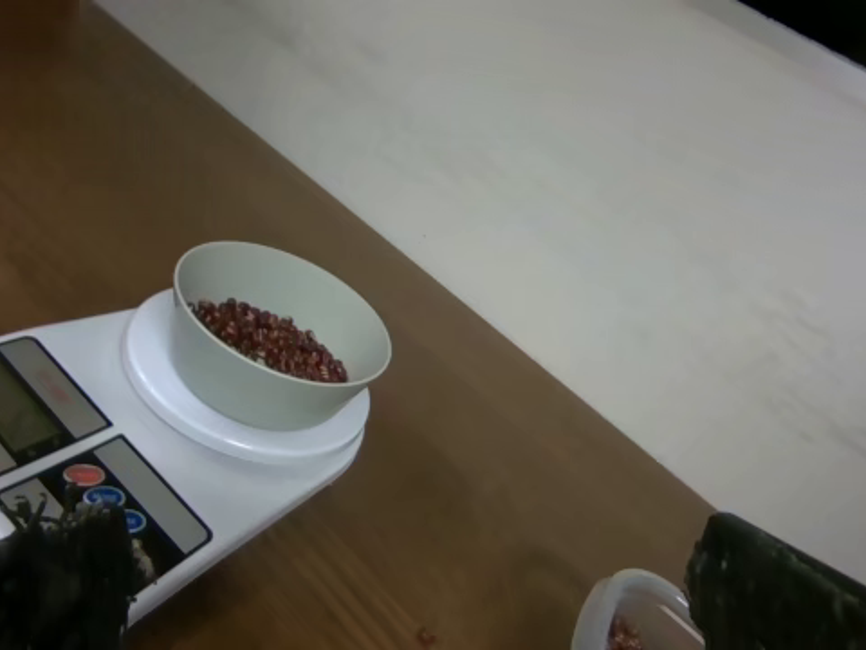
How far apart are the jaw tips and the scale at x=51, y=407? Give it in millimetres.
241 mm
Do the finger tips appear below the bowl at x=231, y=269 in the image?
Yes
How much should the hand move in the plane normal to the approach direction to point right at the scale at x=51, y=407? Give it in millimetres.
170 mm left / 74 mm down
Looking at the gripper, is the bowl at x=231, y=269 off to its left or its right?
Left
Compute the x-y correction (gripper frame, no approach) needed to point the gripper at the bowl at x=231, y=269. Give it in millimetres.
113 mm left / 44 mm down
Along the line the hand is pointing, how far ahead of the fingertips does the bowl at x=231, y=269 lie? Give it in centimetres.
25.5 cm
